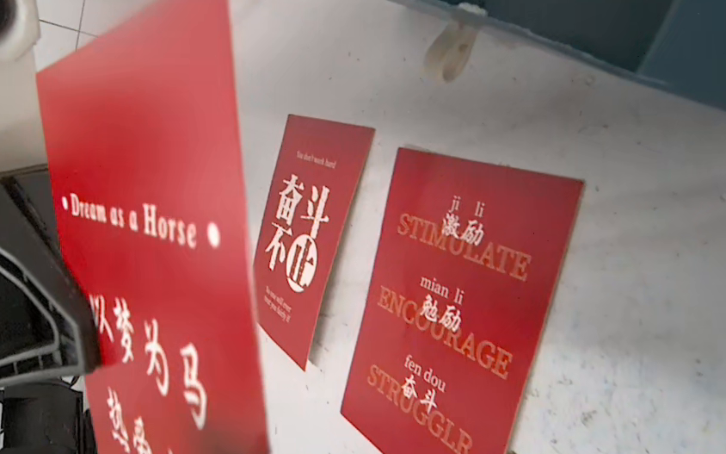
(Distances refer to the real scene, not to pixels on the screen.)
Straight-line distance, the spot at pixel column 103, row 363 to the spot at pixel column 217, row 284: 6.8 cm.
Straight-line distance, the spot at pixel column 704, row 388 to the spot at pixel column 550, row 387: 4.9 cm.
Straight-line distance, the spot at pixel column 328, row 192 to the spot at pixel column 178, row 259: 26.9 cm.
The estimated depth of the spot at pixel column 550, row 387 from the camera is 25.0 cm.
